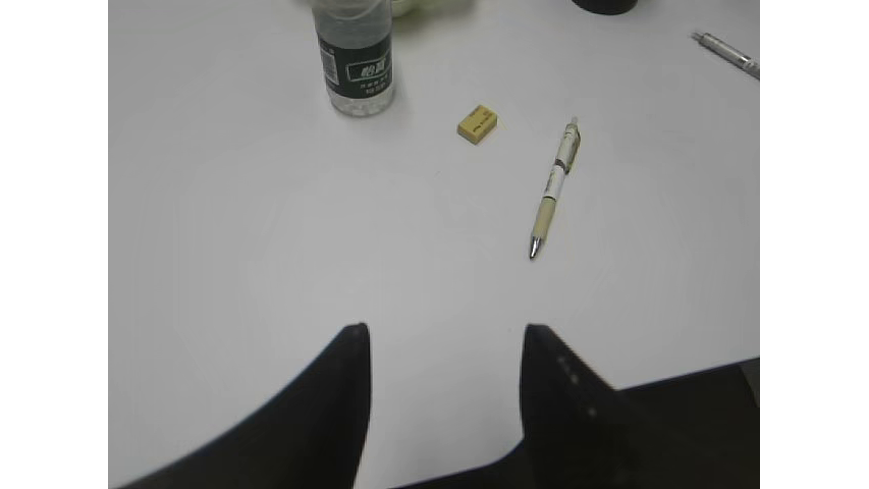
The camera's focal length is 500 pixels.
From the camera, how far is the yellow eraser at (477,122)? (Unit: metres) 0.432
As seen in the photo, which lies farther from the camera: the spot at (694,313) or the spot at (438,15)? spot at (438,15)
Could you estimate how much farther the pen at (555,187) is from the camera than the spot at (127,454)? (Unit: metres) 0.100
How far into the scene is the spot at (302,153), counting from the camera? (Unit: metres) 0.422
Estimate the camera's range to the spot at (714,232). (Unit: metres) 0.398
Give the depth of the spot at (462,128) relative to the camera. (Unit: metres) 0.430
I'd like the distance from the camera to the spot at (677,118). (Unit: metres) 0.457
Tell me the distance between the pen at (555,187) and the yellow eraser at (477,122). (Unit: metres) 0.089
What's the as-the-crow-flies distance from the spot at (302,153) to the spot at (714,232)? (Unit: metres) 0.339
